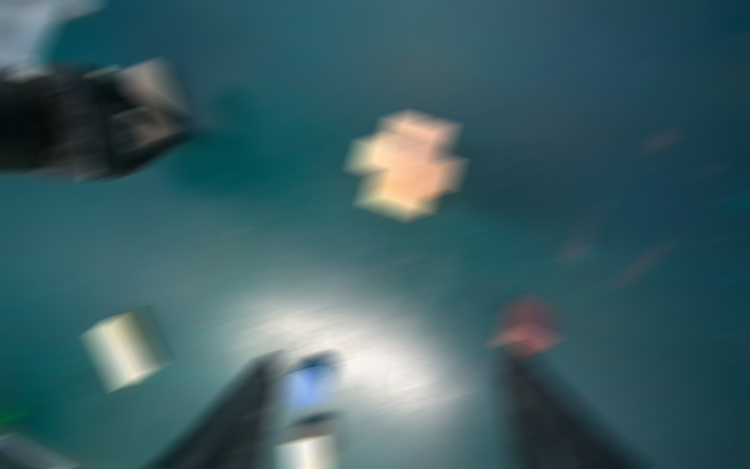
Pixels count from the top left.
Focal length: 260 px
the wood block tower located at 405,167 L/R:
Right
